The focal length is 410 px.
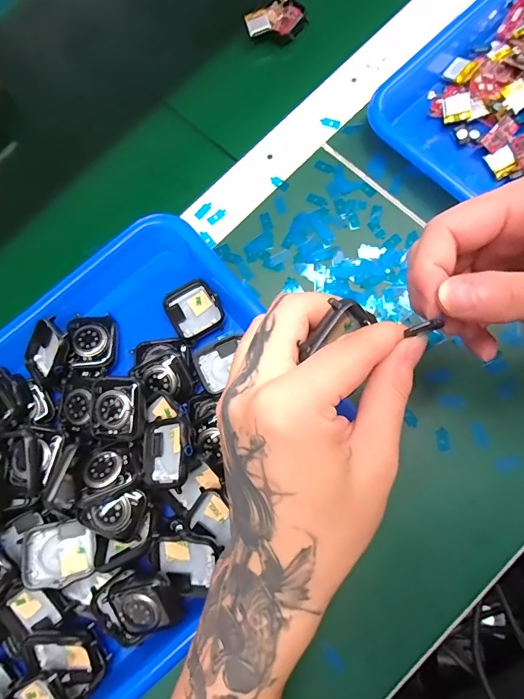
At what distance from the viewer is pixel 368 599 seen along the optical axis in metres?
0.27

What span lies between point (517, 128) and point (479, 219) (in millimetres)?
201

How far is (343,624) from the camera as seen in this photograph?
0.878ft

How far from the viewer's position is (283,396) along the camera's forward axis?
5.85 inches

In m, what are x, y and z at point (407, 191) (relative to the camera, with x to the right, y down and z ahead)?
(0.114, -0.124, 0.325)

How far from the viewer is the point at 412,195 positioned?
1.062 ft

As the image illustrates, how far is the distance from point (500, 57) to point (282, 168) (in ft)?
0.62

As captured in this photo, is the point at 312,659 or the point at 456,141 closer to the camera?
the point at 312,659

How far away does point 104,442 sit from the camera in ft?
0.91

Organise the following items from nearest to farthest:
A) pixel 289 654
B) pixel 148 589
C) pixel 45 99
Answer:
pixel 289 654 < pixel 148 589 < pixel 45 99

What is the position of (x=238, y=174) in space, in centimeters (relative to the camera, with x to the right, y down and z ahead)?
(-2.0, -14.5, 34.2)

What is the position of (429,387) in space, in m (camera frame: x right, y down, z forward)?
(0.118, 0.027, 0.292)

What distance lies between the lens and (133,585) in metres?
0.25

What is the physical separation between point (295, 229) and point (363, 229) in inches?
2.09

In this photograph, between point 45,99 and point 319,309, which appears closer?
point 319,309

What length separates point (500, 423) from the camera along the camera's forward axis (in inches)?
11.09

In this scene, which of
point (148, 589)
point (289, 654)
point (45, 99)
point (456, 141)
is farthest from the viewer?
point (45, 99)

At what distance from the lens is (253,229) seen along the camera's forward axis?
331mm

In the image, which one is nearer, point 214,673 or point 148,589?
point 214,673

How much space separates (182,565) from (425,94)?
0.40 m

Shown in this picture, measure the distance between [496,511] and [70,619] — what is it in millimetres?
284

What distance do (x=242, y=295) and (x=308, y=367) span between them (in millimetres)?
147

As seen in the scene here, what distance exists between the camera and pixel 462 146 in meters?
0.32
